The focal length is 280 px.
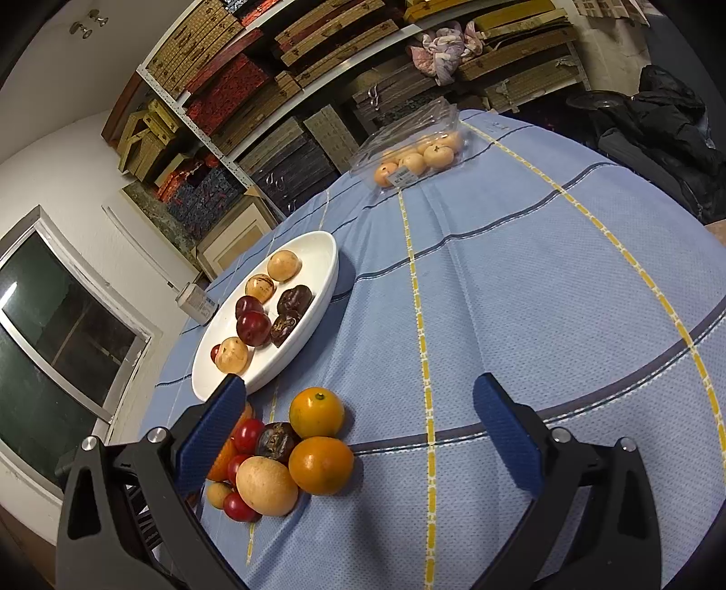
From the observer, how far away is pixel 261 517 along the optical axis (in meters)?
0.16

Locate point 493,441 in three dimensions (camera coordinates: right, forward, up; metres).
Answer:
(0.051, 0.086, -0.054)

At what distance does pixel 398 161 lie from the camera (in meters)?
0.39

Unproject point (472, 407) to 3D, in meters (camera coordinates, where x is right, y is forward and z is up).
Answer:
(0.063, 0.137, -0.060)

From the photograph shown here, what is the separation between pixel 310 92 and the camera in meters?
1.01

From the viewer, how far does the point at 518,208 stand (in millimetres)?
209

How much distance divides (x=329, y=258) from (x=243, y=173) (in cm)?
130.8

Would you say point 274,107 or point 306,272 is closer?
point 306,272

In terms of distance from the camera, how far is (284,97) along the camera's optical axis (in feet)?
3.31

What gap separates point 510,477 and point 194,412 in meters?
0.14

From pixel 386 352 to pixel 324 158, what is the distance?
1301 millimetres

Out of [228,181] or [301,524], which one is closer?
[301,524]

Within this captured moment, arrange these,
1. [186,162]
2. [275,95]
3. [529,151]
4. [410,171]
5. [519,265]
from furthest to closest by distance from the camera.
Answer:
[186,162] → [275,95] → [410,171] → [529,151] → [519,265]

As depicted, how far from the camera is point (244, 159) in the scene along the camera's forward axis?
1260mm

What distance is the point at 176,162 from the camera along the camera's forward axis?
1.33m

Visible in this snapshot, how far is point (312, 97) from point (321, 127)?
0.565 feet

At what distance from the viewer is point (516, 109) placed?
881mm

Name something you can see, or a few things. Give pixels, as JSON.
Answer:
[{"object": "plate", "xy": [326, 254]}]
